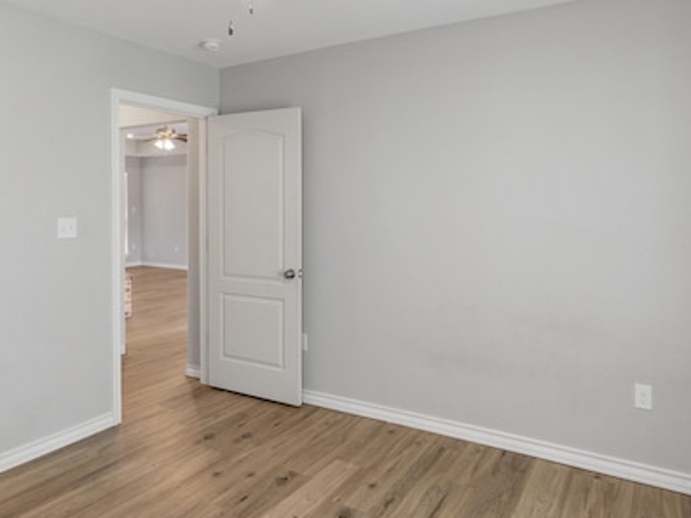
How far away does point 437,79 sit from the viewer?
3281mm

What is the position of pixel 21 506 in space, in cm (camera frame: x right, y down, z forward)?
(-153, 116, 257)

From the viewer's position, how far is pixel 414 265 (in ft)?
11.3

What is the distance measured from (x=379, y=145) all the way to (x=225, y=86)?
56.5 inches

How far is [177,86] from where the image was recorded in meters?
3.74

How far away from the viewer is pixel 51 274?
3.07 metres

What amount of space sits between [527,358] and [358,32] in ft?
7.24

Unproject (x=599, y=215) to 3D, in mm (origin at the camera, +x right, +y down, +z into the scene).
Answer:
(1325, -238, 2895)

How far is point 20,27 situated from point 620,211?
3.34m

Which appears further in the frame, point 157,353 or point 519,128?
point 157,353

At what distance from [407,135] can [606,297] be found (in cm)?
146

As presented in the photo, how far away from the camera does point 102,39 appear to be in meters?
3.21

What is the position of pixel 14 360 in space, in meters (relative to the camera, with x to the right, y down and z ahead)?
(-1.80, 0.54, 2.92)

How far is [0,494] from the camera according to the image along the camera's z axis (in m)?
2.67

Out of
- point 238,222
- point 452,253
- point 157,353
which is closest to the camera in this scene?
point 452,253

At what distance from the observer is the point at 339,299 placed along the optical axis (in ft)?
12.3

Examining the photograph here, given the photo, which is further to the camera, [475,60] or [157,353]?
[157,353]

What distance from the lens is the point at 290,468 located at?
2975 millimetres

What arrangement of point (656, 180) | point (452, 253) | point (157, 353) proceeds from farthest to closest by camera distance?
point (157, 353) > point (452, 253) > point (656, 180)

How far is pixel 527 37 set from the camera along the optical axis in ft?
9.84

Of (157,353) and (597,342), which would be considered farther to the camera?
(157,353)

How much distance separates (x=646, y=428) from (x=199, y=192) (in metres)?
3.26

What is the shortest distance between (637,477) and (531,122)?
1.92 m
